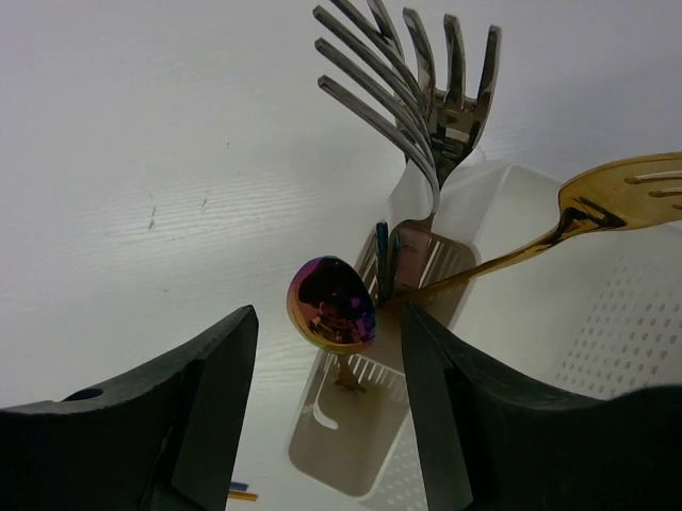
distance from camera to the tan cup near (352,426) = 8.6 inches
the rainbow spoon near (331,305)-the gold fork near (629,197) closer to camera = the gold fork
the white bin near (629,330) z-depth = 9.5 inches
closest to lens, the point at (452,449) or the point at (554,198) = the point at (452,449)
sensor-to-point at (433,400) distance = 3.9 inches
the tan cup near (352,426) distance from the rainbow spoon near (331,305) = 4.0 inches
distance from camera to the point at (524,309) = 11.7 inches
